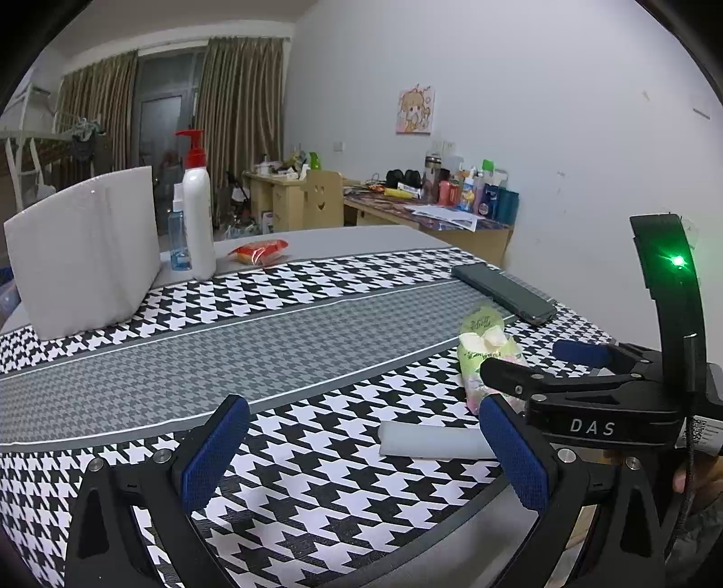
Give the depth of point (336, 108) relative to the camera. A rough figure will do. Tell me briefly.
Maybe 75 inches.
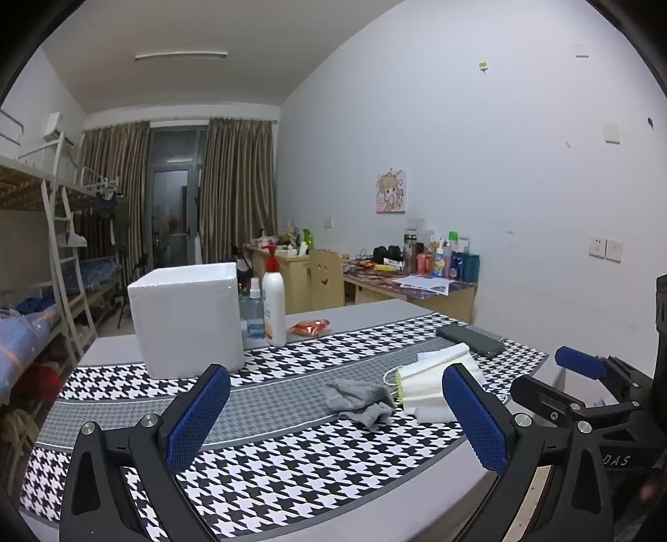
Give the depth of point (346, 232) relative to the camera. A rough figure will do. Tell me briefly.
Maybe 88 inches.
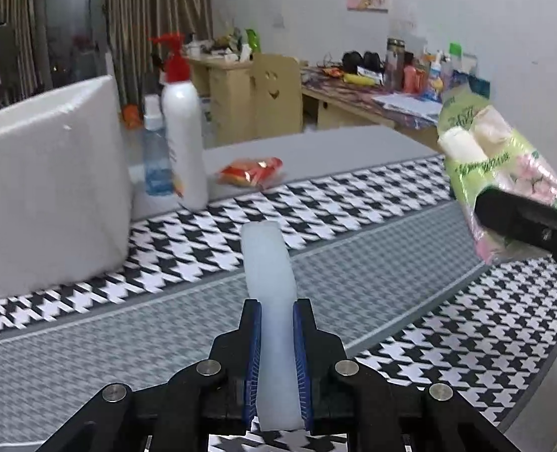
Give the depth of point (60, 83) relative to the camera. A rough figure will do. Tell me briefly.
Maybe 104 inches.
